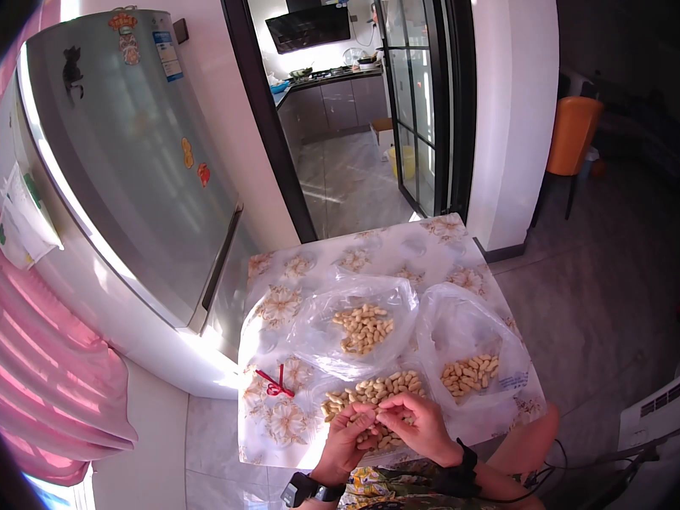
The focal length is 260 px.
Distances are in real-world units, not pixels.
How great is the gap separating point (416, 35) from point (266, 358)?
3.23 metres

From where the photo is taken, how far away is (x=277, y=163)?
0.89m

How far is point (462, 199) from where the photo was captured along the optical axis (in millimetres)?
1056

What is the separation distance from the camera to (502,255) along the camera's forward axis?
3.872 feet

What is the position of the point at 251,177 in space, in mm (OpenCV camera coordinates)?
(-334, -288, 910)

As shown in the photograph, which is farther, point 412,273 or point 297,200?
point 297,200

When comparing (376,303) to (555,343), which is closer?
(376,303)

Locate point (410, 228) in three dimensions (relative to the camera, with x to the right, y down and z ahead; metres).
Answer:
(0.201, -0.076, 0.727)

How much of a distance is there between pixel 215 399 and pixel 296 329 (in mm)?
942

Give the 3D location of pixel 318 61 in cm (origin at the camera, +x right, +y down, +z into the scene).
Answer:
(-27.9, -219.0, 235.6)

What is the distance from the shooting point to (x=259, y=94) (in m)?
0.70

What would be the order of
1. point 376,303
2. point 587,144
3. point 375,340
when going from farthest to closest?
point 587,144
point 376,303
point 375,340

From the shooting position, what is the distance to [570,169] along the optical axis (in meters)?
0.97

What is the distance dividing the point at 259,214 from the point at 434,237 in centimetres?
69.0

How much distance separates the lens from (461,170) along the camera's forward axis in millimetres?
975

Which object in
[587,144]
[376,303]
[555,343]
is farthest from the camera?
[587,144]

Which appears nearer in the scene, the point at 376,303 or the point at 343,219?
the point at 376,303

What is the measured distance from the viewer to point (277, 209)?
1.02 meters

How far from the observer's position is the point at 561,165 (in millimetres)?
956

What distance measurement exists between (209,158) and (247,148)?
0.15 meters

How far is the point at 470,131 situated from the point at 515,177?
279mm

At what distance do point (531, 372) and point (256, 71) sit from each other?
3.509 ft

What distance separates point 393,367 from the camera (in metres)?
0.44
